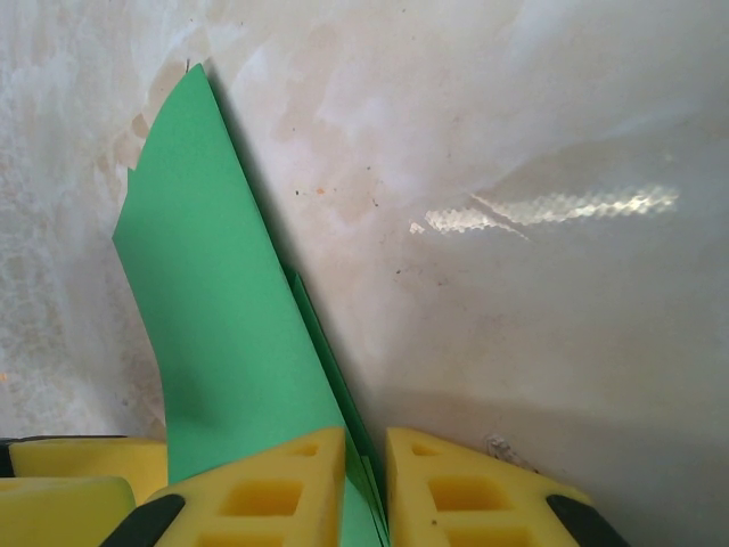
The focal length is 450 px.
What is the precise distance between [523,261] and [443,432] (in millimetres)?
37

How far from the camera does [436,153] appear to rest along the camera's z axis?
0.256 ft

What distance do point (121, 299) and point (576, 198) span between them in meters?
0.173

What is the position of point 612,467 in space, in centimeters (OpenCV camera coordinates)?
(3.7, 2.9, 6.7)

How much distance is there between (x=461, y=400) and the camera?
0.083 metres

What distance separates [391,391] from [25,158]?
9.76 inches

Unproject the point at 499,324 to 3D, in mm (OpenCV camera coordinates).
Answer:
(23, 8, 75)

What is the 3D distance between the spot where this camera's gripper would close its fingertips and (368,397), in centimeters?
1.1

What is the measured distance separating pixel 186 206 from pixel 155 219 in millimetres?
21

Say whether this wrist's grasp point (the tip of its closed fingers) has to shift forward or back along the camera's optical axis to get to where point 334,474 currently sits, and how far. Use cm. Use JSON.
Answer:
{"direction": "back", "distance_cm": 2.2}

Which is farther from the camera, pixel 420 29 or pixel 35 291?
pixel 35 291

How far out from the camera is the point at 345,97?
0.292 feet

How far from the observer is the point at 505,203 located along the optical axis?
0.072 meters

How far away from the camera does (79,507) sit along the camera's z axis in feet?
0.332

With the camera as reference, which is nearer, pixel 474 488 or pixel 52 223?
pixel 474 488

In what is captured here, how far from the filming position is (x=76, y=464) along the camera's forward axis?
0.155m

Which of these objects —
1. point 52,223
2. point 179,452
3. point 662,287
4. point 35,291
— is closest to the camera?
point 662,287

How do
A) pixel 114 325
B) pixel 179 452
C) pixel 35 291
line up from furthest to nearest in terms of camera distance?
pixel 35 291 → pixel 114 325 → pixel 179 452

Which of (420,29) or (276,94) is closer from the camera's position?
(420,29)

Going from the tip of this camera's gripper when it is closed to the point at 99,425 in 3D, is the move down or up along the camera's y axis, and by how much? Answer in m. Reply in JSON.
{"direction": "down", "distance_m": 0.039}

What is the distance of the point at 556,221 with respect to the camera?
6.7 centimetres

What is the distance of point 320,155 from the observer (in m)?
0.096

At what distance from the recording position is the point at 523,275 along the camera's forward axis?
0.071 m

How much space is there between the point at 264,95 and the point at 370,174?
0.037 m

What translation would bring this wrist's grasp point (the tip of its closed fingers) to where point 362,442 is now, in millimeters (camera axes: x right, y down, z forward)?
(-1, 1, 5)

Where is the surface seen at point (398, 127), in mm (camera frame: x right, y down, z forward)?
(6, -28, 82)

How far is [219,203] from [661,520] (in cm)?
11.2
